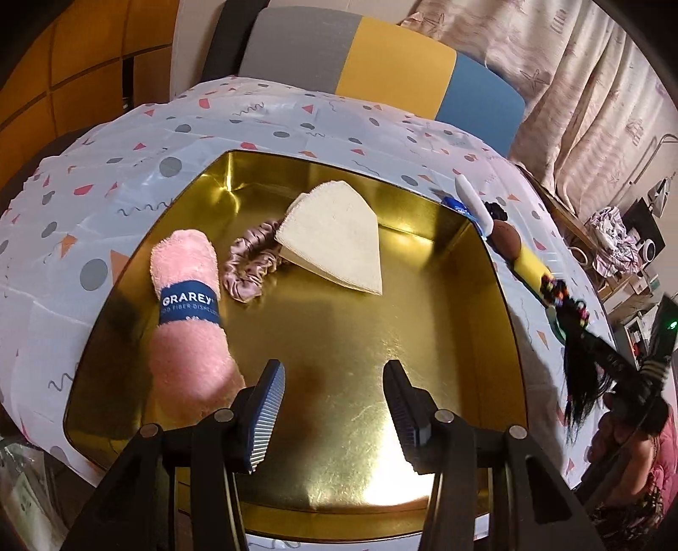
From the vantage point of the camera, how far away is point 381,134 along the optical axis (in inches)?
20.00

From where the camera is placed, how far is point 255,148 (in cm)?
31.1

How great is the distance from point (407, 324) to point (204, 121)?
0.47 meters

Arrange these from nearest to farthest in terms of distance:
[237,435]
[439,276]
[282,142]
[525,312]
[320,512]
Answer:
[237,435] → [320,512] → [439,276] → [525,312] → [282,142]

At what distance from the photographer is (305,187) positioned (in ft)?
0.83

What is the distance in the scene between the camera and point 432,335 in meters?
0.21

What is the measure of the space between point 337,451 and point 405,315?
0.413 ft

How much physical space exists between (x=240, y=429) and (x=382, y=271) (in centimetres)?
19.5

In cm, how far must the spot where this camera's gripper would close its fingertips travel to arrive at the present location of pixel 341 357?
5.3

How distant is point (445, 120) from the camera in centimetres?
75.1

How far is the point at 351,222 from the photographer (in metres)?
0.22

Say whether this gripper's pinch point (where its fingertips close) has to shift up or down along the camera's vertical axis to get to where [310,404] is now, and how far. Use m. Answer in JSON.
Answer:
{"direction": "down", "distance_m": 0.036}

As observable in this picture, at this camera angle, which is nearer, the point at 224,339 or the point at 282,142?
the point at 224,339

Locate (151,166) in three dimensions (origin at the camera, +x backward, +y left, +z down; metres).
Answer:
(-0.237, 0.227, -0.162)

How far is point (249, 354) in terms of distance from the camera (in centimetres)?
16.6

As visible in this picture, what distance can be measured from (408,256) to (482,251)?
3.11 inches

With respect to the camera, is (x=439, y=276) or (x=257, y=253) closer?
(x=257, y=253)

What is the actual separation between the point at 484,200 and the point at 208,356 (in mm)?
565

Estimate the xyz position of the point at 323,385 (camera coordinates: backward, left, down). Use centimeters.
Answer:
(-16.8, 0.6, 6.0)

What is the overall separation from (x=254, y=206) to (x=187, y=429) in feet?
0.73

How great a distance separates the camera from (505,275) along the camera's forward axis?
0.32m

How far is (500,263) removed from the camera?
336mm

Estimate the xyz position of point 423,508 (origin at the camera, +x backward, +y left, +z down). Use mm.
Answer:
(-128, -63, 148)

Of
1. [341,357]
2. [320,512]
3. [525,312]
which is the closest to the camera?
[320,512]

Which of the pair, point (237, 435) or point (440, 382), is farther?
point (440, 382)

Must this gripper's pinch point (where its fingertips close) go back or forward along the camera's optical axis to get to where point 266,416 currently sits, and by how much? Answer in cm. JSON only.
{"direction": "back", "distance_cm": 4.5}

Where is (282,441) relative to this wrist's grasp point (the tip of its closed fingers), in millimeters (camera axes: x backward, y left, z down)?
(-9, 31, 54)
